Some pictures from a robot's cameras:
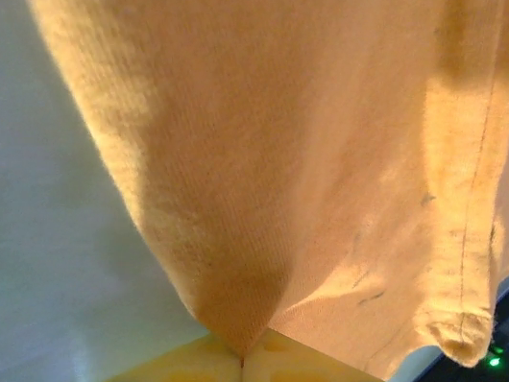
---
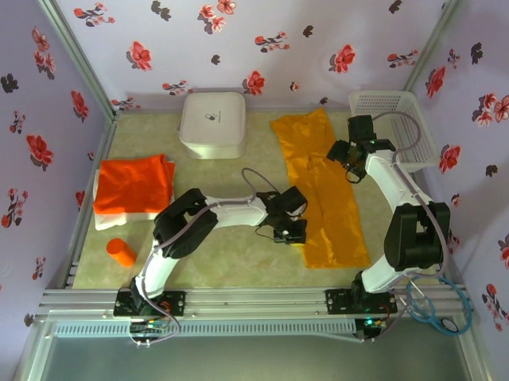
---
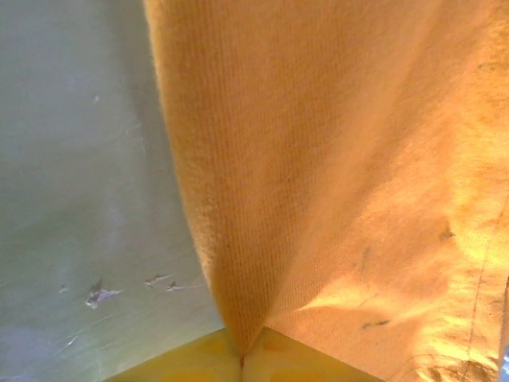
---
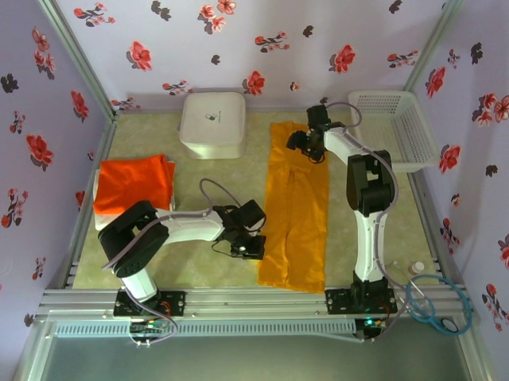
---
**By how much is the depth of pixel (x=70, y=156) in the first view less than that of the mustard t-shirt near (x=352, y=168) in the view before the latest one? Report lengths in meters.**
0.034

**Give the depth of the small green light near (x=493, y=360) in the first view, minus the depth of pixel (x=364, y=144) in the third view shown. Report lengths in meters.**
0.148

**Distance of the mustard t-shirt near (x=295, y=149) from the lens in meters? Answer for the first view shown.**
0.072

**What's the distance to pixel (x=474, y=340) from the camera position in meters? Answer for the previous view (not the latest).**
0.134

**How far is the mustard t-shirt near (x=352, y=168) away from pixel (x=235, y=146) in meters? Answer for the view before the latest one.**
0.031

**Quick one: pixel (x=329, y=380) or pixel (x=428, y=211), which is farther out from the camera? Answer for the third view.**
pixel (x=428, y=211)

